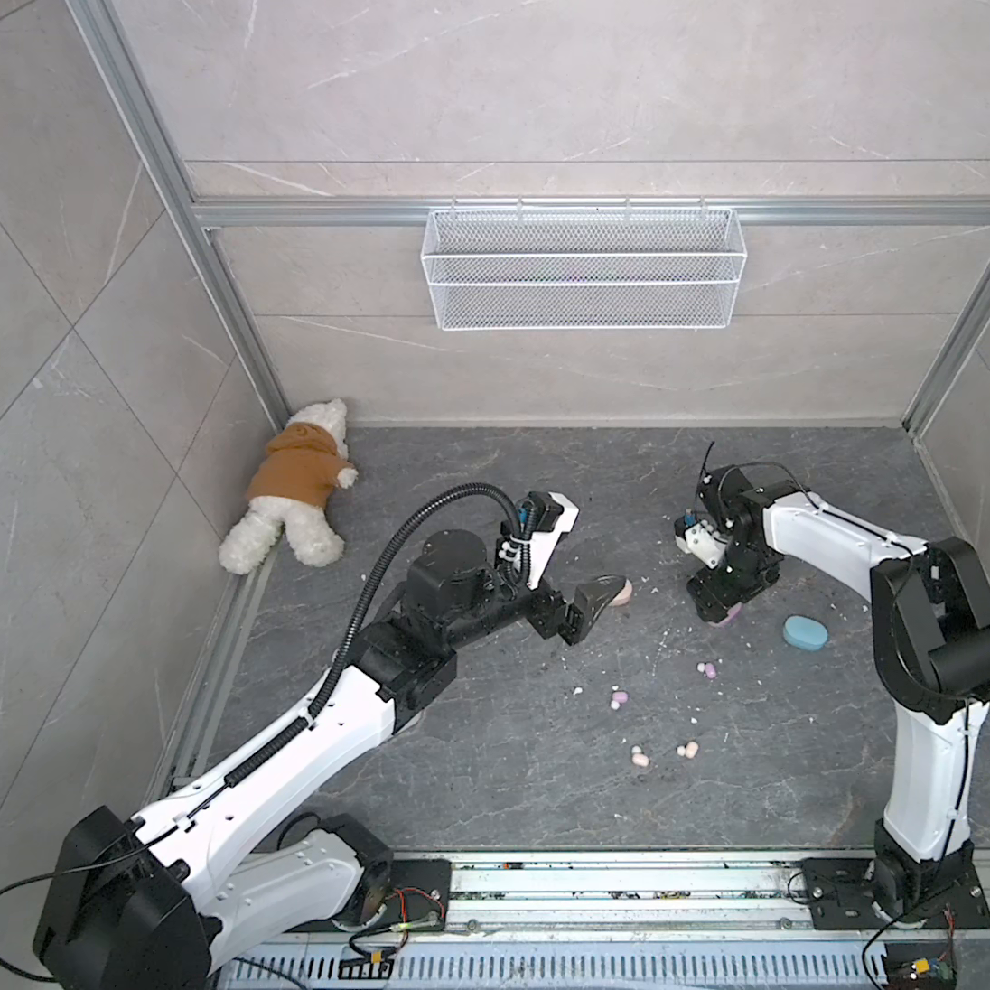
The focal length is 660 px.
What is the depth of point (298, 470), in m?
1.066
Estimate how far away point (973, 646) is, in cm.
54.3
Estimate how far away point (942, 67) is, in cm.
81.6
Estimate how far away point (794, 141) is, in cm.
87.8
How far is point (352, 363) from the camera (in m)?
1.150
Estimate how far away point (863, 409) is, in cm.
125.6
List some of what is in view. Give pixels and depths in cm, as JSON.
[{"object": "white teddy bear brown hoodie", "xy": [300, 468], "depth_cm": 107.0}]
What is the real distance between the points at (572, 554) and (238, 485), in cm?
54.9
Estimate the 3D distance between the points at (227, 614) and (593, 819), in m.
0.653
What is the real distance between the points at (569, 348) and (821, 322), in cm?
42.5
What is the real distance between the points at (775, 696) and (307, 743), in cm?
64.1
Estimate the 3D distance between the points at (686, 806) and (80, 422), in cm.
84.9
